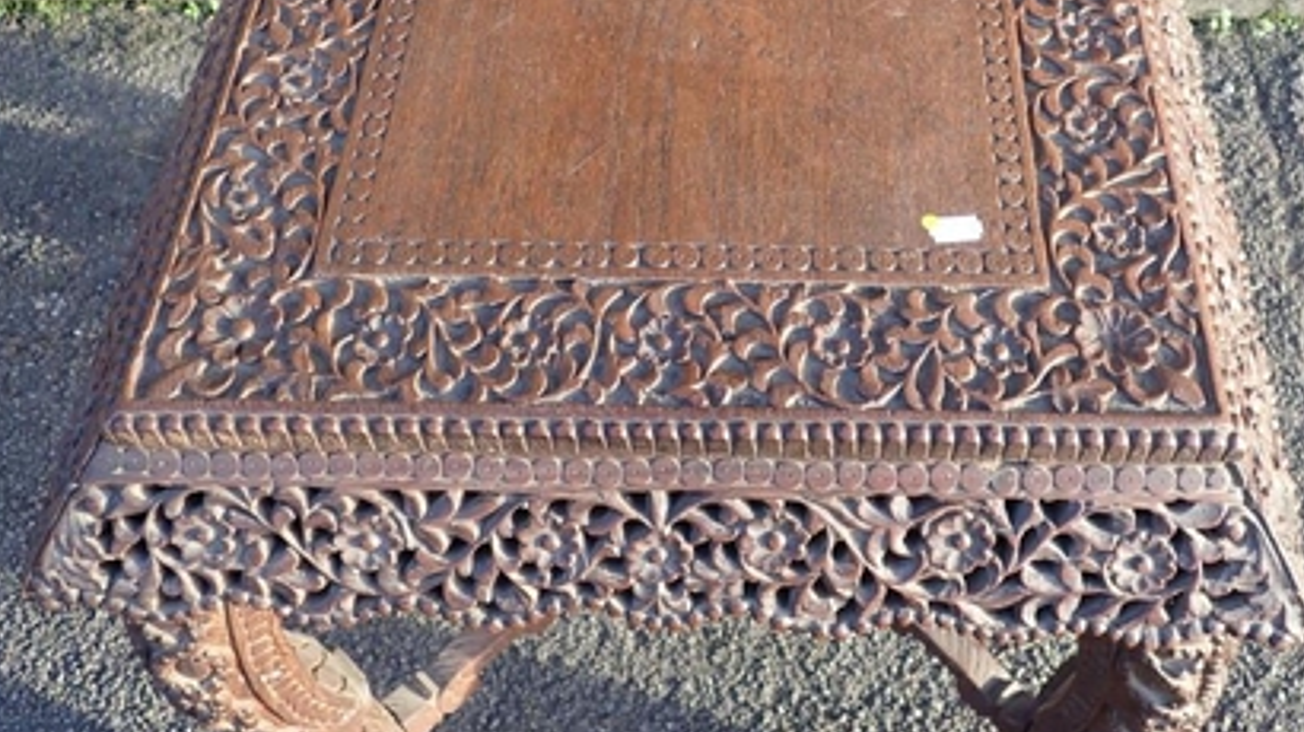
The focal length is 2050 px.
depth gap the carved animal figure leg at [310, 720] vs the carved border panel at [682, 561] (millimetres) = 186
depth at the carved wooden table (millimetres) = 936
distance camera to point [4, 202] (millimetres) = 1508
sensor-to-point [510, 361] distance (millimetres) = 912
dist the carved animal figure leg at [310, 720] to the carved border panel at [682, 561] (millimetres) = 302
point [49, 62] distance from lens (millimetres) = 1611
